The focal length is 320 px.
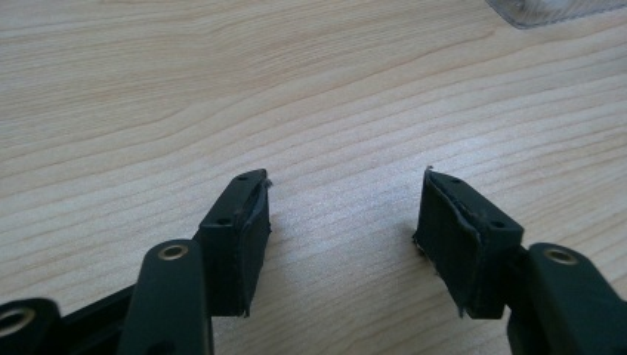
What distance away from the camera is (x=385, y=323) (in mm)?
95

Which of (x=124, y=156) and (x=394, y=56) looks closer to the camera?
(x=124, y=156)

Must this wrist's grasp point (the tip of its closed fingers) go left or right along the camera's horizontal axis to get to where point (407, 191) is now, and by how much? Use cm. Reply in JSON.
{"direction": "right", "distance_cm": 2.4}

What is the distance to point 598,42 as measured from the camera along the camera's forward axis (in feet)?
0.525

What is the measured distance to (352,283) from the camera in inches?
3.96

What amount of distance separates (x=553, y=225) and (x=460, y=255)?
6.2cm

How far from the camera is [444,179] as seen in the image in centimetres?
8.6

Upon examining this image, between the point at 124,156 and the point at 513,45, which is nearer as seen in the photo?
the point at 124,156

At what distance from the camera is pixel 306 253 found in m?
0.105

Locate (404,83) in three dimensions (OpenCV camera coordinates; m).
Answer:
(0.041, -0.043, 0.145)

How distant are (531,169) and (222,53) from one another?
5.62 inches

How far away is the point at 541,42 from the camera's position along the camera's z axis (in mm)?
160

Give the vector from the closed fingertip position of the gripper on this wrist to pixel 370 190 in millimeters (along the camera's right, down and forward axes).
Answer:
(11, -3, 3)

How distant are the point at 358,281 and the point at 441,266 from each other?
0.093ft

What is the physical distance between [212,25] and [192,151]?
0.079 metres

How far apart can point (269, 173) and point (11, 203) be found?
92 millimetres

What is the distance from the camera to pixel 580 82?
14.5 centimetres

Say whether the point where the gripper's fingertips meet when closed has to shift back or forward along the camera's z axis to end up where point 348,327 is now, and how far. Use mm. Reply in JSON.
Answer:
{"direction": "back", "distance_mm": 19}

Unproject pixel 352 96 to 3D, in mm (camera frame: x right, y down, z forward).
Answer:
(17, -35, 140)

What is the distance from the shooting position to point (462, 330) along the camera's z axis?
0.094 meters

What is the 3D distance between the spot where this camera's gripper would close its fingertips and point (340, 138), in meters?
0.028

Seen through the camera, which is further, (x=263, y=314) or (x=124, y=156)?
(x=124, y=156)

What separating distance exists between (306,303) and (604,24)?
207 mm

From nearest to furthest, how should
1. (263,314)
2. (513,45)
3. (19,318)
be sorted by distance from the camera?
1. (19,318)
2. (263,314)
3. (513,45)

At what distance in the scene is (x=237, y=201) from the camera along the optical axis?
0.077m

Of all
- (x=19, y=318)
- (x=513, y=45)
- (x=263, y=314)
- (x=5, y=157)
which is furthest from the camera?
(x=513, y=45)

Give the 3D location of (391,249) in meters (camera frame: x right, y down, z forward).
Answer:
(0.025, 0.024, 0.106)
